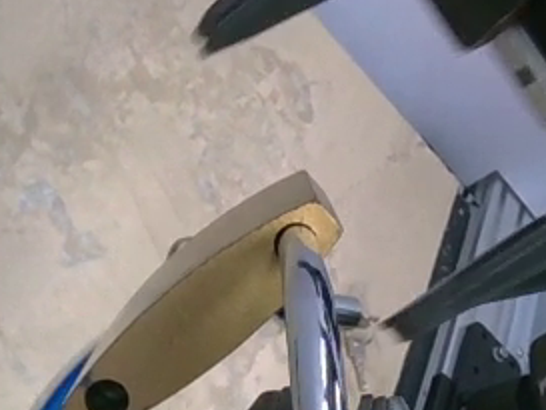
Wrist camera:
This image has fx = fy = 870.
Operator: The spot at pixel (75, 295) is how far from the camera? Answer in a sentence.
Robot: Its depth is about 489 mm.
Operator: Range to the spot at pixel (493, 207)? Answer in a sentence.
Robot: It's 837 mm away.
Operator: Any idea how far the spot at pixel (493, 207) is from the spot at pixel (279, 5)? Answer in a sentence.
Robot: It comes to 647 mm.
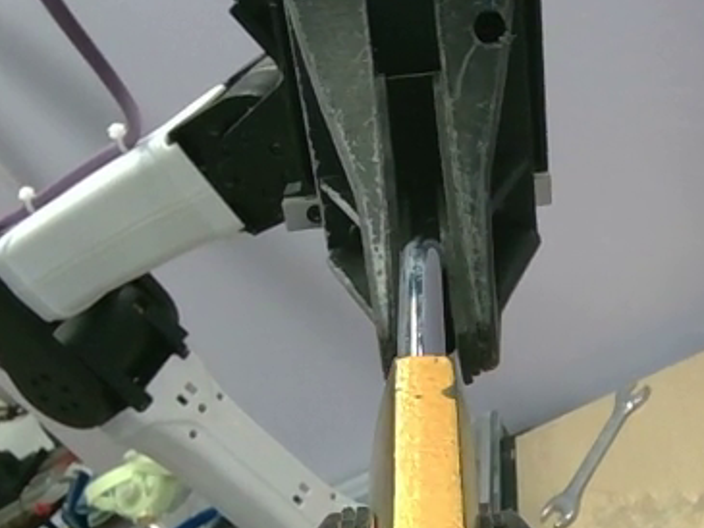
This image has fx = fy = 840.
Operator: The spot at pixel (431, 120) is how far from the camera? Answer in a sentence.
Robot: Its depth is about 226 mm.
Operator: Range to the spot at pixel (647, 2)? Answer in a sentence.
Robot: It's 671 mm away.
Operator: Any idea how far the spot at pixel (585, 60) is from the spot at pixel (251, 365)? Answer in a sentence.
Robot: It comes to 470 mm.
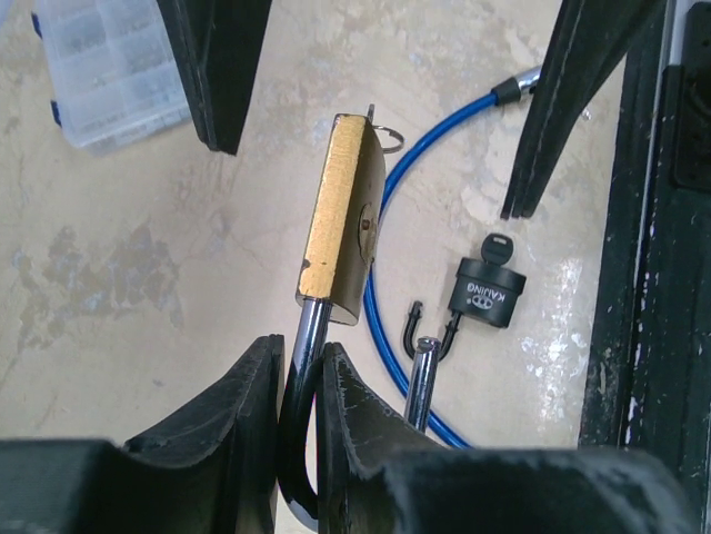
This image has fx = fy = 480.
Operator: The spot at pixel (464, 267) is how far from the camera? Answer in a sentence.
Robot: Its depth is about 425 mm.
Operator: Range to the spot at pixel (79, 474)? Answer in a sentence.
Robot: It's 30 mm away.
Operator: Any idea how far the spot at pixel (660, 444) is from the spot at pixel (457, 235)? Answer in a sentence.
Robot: It comes to 238 mm.
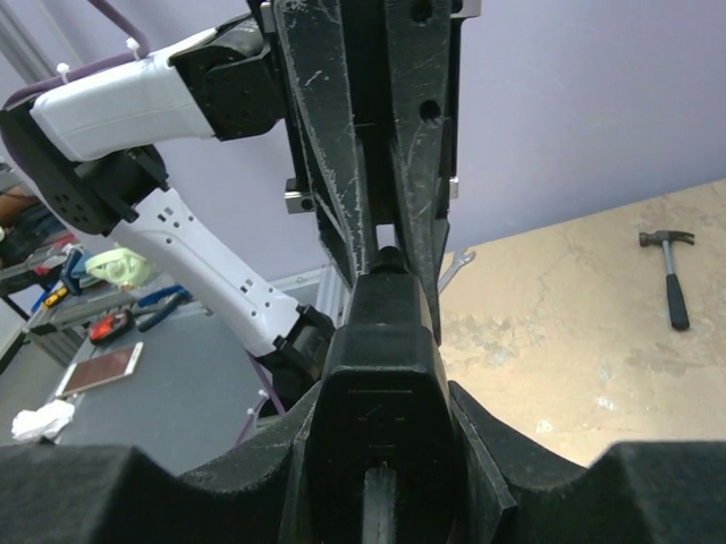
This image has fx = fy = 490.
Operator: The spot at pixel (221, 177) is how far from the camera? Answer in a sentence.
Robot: Its depth is about 784 mm.
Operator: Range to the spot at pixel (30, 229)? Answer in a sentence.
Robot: It's 1603 mm away.
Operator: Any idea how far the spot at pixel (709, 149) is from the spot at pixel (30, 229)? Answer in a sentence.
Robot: It comes to 1802 mm.
